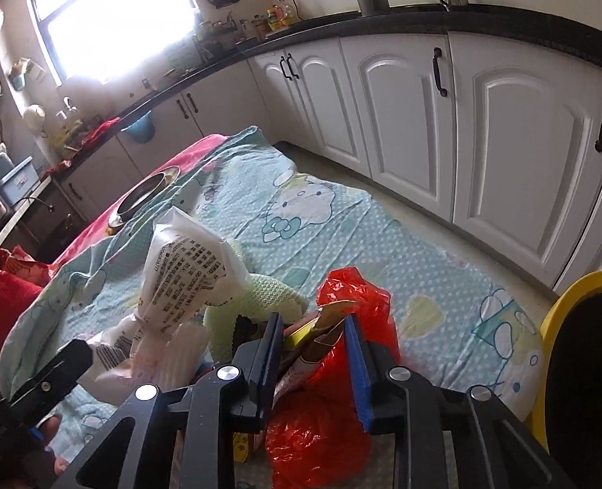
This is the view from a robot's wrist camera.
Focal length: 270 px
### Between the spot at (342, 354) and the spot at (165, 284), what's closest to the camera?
The spot at (342, 354).

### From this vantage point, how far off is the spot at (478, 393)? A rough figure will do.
6 cm.

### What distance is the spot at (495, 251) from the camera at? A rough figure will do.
69 cm.

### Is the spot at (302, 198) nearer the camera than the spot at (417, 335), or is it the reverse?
The spot at (417, 335).

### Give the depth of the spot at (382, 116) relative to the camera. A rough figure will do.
78 cm.

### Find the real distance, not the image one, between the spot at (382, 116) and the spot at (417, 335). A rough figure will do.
79 cm.

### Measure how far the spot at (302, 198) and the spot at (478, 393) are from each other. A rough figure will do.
27 cm.

